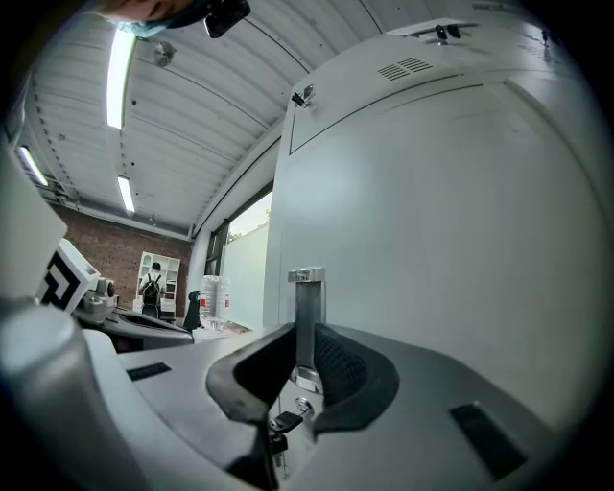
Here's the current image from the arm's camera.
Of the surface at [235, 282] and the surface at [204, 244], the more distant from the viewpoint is the surface at [204, 244].
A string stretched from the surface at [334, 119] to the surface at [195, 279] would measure 371 cm.
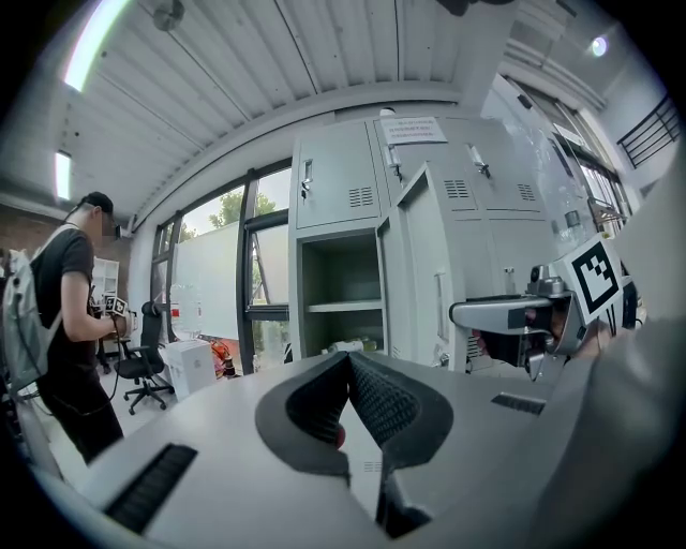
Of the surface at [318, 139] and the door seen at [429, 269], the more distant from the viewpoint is the surface at [318, 139].
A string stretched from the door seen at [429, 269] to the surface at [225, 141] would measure 210 cm.
